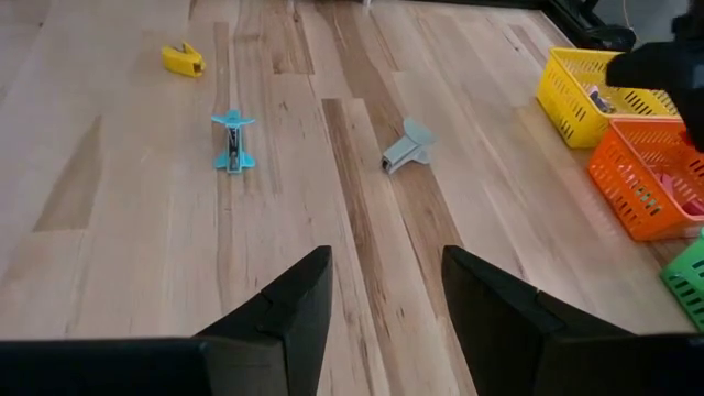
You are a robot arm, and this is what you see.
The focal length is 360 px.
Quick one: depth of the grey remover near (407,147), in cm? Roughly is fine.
31 cm.
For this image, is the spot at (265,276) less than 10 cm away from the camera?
No.
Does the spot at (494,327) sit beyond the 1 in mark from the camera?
Yes.
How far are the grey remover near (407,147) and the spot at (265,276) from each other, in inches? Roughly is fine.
6 in.
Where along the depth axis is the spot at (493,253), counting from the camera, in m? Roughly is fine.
0.29 m.
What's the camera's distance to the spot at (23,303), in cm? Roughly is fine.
21 cm.
